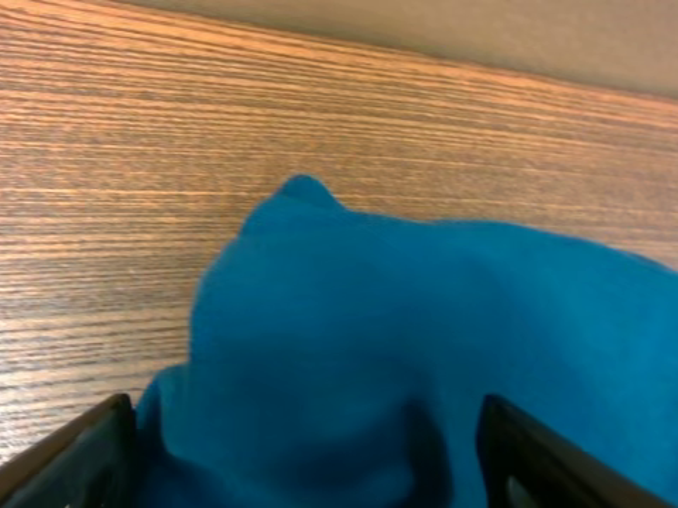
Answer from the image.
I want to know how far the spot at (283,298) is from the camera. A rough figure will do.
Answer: 5 inches
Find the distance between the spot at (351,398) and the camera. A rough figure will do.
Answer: 5 inches
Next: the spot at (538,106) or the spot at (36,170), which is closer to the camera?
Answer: The spot at (36,170)
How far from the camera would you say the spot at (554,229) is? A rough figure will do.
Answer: 7 inches
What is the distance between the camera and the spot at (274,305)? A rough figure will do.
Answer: 5 inches
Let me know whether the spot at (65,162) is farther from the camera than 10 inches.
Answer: No
